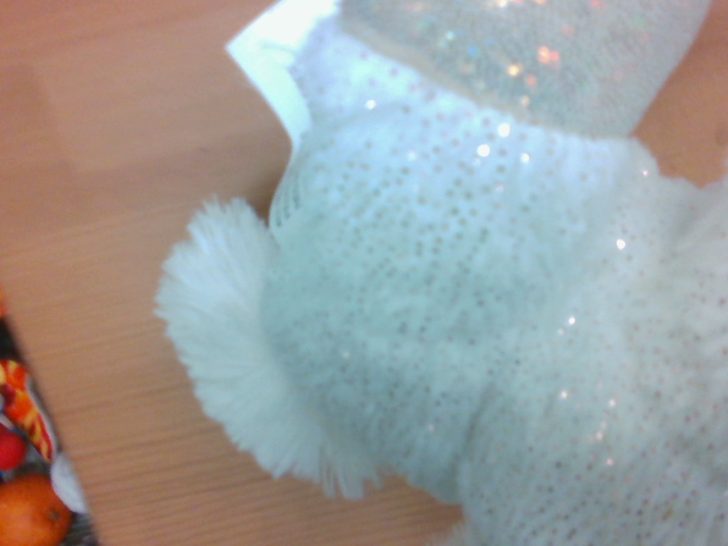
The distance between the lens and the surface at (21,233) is 188 millimeters.
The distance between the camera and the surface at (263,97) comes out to 176 millimeters.
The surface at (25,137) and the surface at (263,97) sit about 59 millimeters from each other.
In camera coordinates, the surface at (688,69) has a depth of 173 millimeters.
